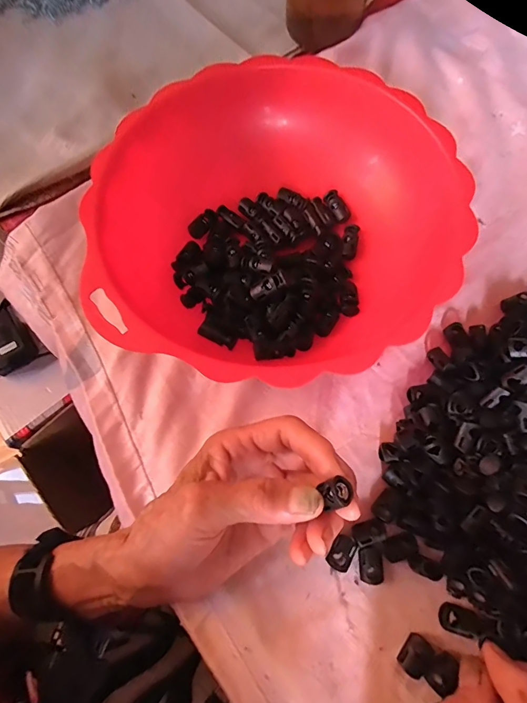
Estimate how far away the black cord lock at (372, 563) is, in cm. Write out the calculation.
Edge pixels: (370, 546), (373, 585)
Actual span: about 2.4 cm
Span in the image = sqrt((373 - 370)^2 + (585 - 546)^2) = 39 px
Focal length: about 400 px
Distance = focal length * actual span / span in the image = 400 * 2.4 / 39 = 24.6 cm
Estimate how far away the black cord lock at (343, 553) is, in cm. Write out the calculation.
Edge pixels: (351, 536), (333, 570)
Actual span: about 2.3 cm
Span in the image = sqrt((351 - 333)^2 + (570 - 536)^2) = 38 px
Distance = focal length * actual span / span in the image = 400 * 2.3 / 38 = 24.2 cm
